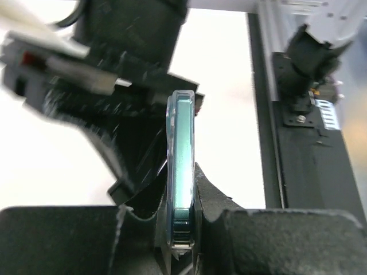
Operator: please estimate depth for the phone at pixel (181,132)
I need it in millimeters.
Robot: 107 millimeters
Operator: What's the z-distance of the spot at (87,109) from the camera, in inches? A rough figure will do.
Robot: 4 inches
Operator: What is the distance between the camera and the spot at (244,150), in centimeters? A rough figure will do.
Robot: 42 centimeters
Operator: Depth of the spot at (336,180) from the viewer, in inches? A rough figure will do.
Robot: 16 inches
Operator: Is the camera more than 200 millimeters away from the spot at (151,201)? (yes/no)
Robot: No
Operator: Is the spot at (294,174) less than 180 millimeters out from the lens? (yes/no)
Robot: No
